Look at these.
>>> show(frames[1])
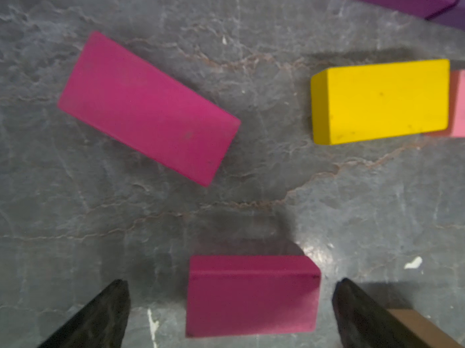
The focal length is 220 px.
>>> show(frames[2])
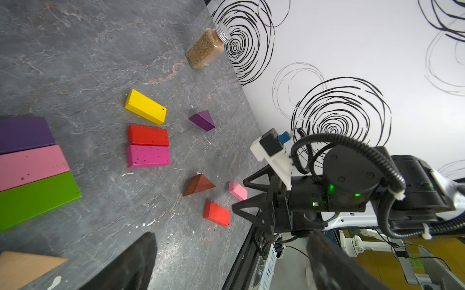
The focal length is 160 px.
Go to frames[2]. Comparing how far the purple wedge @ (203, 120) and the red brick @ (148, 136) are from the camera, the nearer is the red brick.
